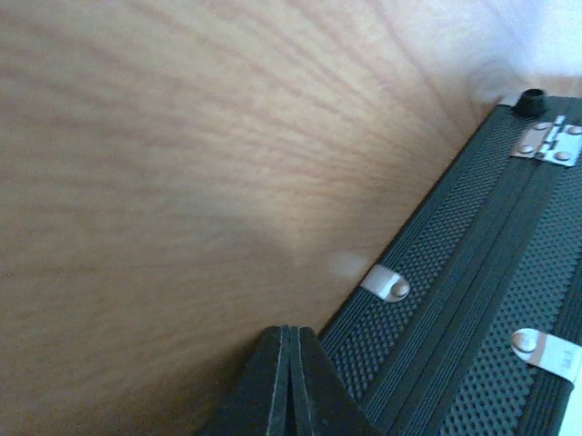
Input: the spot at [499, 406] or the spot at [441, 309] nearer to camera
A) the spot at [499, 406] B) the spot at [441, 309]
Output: A
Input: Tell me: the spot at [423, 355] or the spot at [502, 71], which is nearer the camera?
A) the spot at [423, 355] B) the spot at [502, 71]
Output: A
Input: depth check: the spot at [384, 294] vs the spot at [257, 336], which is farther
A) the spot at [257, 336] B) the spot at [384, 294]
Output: B
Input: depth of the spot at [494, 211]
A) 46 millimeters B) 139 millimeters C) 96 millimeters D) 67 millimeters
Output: B
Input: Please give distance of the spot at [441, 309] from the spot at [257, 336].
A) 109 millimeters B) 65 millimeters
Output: B
